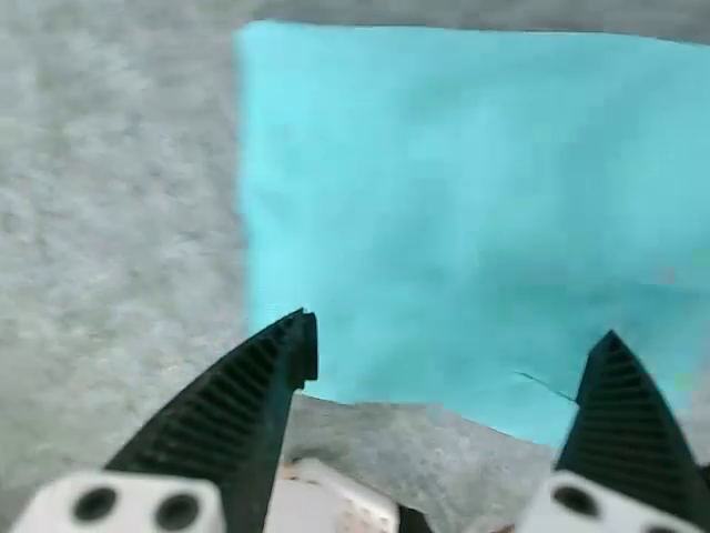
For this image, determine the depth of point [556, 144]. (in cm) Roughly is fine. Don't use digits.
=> eighteen centimetres
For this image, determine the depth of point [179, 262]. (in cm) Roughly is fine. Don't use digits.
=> twenty-two centimetres
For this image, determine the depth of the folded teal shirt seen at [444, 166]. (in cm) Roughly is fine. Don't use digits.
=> nineteen centimetres
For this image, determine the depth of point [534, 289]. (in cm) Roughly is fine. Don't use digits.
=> twenty-one centimetres
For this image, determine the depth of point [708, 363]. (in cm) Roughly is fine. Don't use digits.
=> twenty-two centimetres
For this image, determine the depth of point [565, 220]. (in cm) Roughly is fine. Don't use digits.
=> nineteen centimetres
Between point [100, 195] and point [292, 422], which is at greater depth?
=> point [292, 422]
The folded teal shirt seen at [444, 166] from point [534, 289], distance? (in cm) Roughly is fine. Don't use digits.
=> six centimetres
